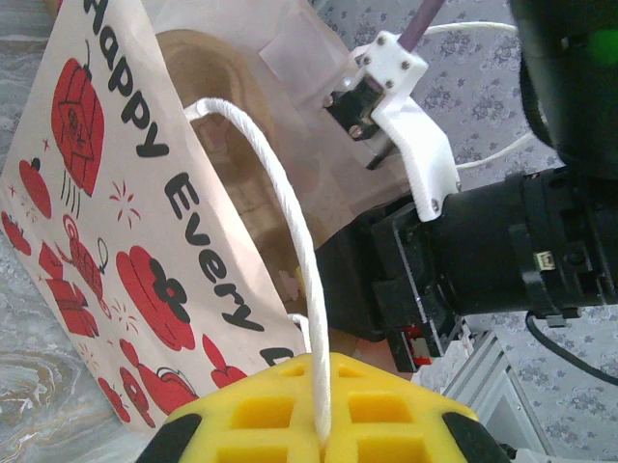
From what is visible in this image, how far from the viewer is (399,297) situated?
5.80 inches

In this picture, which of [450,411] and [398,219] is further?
[398,219]

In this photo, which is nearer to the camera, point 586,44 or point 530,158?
point 586,44

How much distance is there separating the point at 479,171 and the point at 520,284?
1.785ft

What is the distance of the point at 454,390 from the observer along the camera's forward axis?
588 millimetres

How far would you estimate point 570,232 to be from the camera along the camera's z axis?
13.1 cm

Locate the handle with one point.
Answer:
[298,229]

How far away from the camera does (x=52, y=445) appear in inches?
11.15

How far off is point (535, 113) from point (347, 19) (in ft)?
2.273

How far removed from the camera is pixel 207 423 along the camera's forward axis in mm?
61

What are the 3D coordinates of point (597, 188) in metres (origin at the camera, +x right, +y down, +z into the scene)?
(0.096, -0.015, 0.127)

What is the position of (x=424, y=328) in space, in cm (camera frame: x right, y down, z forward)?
(4.4, 3.8, 15.0)

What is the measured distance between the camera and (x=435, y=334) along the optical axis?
150 mm

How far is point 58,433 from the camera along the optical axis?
0.942 ft

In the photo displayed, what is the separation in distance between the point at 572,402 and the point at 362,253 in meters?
0.691

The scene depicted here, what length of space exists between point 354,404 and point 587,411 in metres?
0.774

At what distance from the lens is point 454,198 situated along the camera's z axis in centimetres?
16.7

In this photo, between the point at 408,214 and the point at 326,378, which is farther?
the point at 408,214
